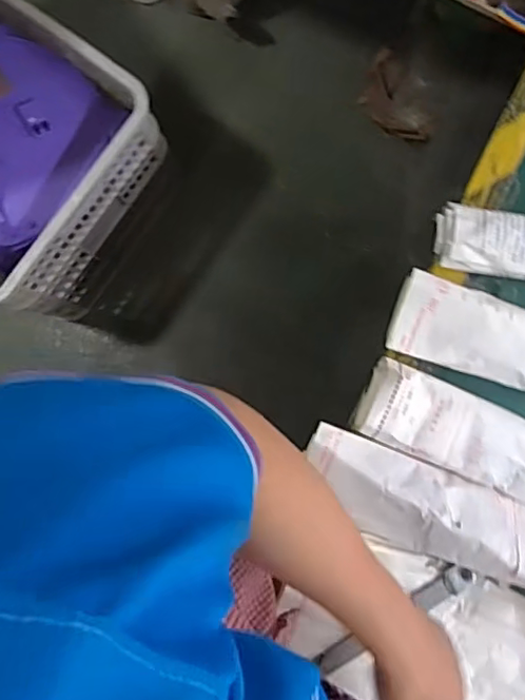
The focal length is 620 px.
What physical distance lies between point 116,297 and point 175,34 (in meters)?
0.611

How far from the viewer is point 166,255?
128.8 cm

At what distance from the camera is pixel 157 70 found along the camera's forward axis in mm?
1414

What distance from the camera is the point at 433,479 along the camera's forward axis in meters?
0.572

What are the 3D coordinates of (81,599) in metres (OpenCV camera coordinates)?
(-0.035, 0.049, 0.137)

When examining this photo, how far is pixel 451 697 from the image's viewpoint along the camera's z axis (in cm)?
47.0

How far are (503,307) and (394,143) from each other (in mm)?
796

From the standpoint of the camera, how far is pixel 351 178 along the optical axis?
4.191 feet

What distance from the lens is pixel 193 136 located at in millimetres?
1271

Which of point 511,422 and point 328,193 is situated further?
point 328,193

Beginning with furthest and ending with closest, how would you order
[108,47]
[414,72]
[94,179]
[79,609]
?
1. [108,47]
2. [414,72]
3. [94,179]
4. [79,609]

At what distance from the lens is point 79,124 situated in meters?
1.038

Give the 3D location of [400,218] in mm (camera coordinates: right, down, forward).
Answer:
(289, -278, 1242)

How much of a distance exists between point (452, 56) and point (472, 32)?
5.8cm

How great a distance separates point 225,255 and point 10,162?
44.4 centimetres

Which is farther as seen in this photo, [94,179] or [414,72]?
[414,72]

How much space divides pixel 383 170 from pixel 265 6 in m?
0.456

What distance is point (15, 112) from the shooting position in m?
1.021

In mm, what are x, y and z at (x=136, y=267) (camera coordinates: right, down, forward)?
(-252, -178, 1295)

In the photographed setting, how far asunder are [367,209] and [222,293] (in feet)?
1.151

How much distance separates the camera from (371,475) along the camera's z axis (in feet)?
1.867

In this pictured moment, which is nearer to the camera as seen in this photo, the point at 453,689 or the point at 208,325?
the point at 453,689

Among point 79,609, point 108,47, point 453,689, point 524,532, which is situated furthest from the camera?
point 108,47
